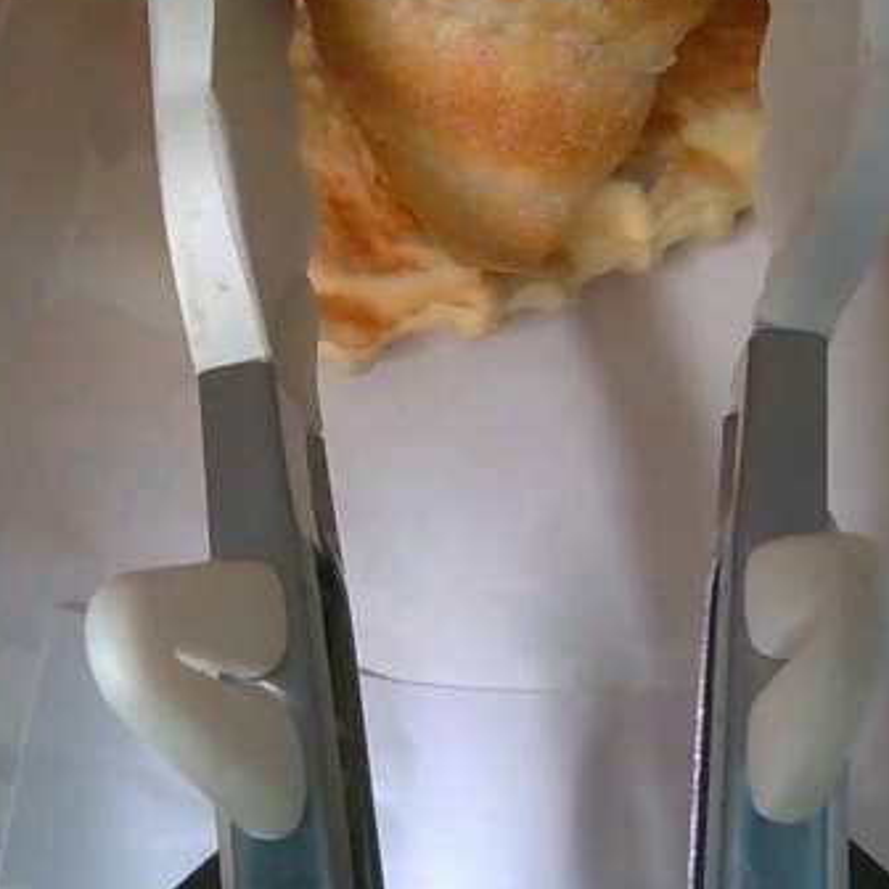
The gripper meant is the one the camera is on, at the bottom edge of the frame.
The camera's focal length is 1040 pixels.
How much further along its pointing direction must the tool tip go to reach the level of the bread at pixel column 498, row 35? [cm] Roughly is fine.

6

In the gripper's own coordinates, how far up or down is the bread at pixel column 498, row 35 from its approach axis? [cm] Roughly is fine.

up: 7

